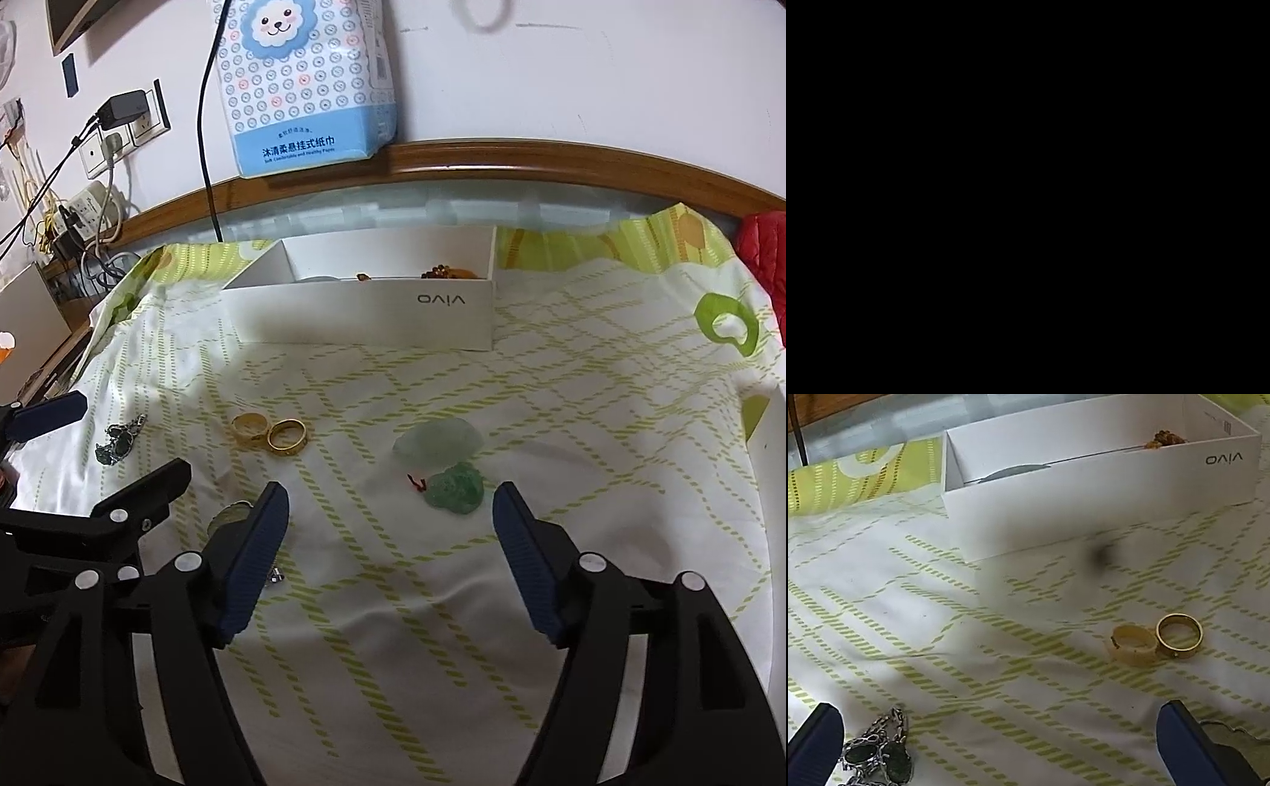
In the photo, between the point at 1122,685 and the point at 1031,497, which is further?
the point at 1031,497

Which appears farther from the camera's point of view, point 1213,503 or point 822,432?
point 822,432

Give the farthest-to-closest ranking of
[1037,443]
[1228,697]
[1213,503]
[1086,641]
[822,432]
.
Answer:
1. [822,432]
2. [1037,443]
3. [1213,503]
4. [1086,641]
5. [1228,697]

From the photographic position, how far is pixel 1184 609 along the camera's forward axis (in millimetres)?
174

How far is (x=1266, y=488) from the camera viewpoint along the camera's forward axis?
0.228 m

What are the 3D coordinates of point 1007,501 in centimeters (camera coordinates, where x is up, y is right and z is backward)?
(4.5, -1.1, -19.9)

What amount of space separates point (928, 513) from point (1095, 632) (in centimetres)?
15.0

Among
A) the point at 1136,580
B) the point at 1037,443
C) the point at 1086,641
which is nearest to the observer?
the point at 1086,641

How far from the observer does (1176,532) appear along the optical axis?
209 millimetres

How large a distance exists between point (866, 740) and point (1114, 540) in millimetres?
158

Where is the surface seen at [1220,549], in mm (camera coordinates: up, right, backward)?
(21, 102, -196)

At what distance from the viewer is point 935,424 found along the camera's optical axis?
1.195ft

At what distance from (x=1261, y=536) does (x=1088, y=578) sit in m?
0.105

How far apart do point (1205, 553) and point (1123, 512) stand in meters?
0.050

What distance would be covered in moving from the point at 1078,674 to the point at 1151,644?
33mm

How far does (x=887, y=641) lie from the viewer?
18.9cm

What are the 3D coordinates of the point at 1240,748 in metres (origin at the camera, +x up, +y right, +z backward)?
(-0.057, 0.078, -0.123)

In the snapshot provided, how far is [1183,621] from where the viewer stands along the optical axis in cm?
16.8

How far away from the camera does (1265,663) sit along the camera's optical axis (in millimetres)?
145

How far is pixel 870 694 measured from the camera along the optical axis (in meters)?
0.166

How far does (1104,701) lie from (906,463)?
0.260 meters

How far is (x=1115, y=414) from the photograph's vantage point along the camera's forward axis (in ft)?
0.874

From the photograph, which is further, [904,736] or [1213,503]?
[1213,503]
